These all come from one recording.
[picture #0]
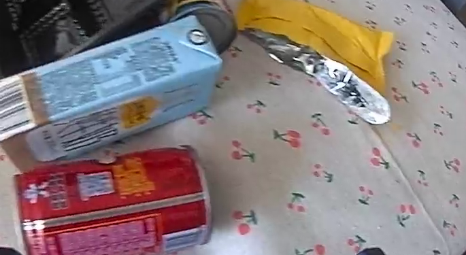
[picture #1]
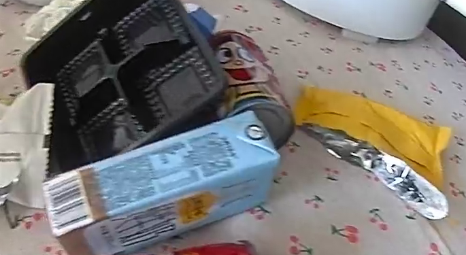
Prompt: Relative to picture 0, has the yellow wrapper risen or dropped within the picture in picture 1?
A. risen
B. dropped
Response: B

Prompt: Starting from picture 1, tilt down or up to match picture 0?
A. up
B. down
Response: B

